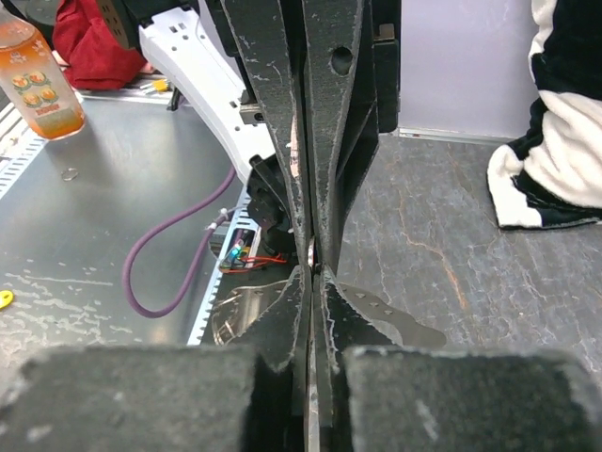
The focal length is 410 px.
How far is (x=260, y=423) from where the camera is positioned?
0.038 metres

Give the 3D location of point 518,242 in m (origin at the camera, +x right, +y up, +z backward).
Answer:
(0.279, -0.021, -0.507)

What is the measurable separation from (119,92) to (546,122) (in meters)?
0.684

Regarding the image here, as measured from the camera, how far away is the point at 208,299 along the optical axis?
1.554 ft

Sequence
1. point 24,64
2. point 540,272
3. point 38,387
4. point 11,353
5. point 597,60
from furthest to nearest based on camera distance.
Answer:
1. point 24,64
2. point 540,272
3. point 11,353
4. point 597,60
5. point 38,387

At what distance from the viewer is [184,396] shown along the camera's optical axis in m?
0.031

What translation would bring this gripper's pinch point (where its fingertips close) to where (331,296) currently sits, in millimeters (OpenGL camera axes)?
(3, -1, 41)

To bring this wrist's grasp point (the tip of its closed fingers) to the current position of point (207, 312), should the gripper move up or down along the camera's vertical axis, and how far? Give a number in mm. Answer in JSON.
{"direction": "down", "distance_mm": 81}

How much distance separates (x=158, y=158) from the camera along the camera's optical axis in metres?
0.623

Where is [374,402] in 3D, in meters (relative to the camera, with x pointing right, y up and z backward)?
(0.006, -0.013, -0.030)

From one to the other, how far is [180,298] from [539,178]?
0.478m

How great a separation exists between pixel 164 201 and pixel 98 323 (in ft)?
0.605

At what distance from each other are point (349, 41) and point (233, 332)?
0.369m

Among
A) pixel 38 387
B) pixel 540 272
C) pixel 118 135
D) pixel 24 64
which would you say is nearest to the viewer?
pixel 38 387

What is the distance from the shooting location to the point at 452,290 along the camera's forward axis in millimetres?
471

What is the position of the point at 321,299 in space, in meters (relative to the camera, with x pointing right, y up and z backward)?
(0.005, -0.019, -0.106)

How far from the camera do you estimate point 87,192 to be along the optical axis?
587 millimetres

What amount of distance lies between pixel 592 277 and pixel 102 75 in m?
0.805

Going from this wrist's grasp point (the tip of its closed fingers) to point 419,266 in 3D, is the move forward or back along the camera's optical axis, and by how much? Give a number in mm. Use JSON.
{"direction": "forward", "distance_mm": 342}

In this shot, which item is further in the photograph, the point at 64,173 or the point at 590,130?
the point at 64,173

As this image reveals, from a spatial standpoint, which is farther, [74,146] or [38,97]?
[74,146]

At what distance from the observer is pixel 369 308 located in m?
0.461

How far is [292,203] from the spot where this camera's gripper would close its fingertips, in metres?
0.027

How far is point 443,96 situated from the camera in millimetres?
650

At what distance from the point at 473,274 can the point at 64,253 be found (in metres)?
0.509

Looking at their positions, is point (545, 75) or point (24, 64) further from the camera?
point (24, 64)

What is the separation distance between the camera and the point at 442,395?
1.19 inches
